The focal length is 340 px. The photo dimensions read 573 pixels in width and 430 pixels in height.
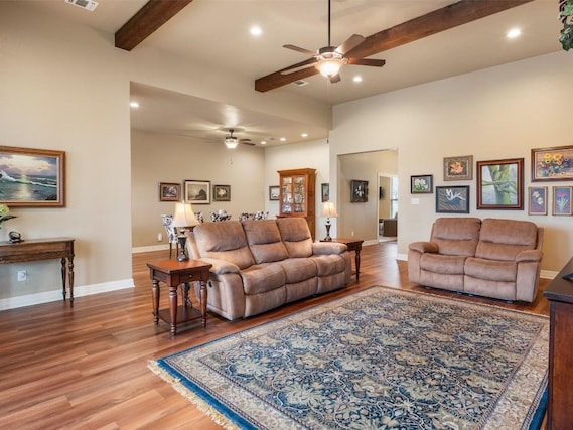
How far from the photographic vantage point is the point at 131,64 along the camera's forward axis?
4.77m

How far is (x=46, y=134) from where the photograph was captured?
13.6 feet

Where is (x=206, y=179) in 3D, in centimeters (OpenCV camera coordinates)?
(-223, -99, 962)

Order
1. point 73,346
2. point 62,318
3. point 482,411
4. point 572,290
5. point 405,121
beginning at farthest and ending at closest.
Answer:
1. point 405,121
2. point 62,318
3. point 73,346
4. point 482,411
5. point 572,290

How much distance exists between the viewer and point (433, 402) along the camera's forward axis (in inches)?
78.7

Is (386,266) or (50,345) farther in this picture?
(386,266)

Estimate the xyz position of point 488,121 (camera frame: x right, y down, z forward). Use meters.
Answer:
(3.44, -1.59, 5.64)

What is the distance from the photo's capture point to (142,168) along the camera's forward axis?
8346 millimetres

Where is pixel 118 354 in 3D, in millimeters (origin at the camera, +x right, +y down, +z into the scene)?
(-1335, 1114, 2744)

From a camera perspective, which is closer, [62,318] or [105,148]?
[62,318]

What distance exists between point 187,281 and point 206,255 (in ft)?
2.28

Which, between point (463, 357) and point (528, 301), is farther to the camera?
point (528, 301)

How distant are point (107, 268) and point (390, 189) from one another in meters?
8.95

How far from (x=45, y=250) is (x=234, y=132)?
5517mm

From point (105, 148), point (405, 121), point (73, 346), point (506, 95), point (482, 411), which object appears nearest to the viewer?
point (482, 411)

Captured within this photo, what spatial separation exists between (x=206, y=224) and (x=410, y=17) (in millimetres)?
3457

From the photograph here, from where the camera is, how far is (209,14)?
13.1 feet

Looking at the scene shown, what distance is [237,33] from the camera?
14.6 ft

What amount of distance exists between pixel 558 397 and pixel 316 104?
6890 millimetres

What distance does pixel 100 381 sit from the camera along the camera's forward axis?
2349 millimetres

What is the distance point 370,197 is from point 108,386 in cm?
797

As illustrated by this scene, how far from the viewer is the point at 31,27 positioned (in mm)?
4018

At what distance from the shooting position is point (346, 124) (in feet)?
25.0
